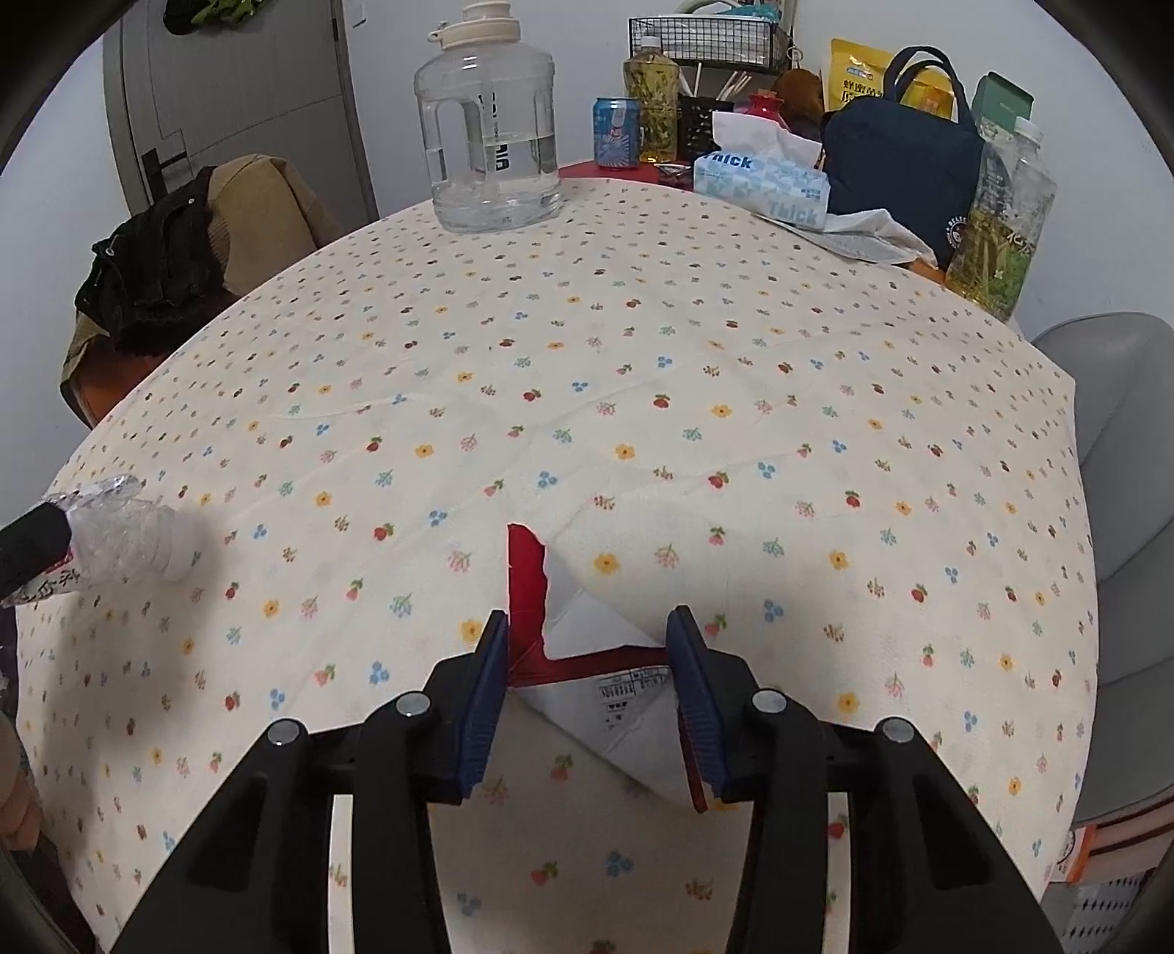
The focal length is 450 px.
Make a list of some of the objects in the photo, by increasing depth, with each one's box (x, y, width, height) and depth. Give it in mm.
1. tissue pack: [694, 151, 135, 79], 323 mm
2. blue soda can: [593, 98, 47, 70], 439 mm

